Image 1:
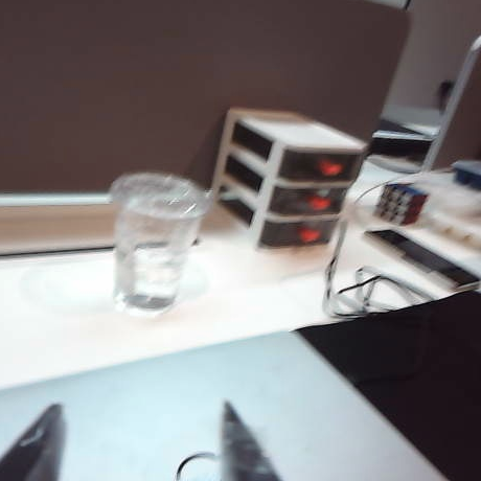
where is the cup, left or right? left
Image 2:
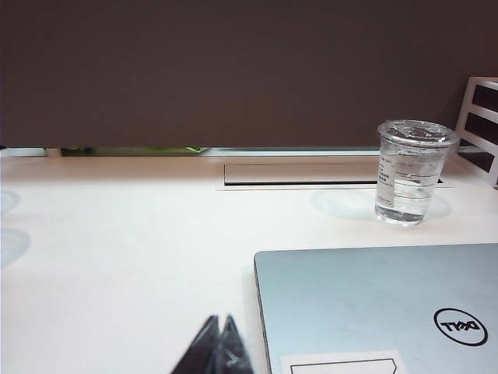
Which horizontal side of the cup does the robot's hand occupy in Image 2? left
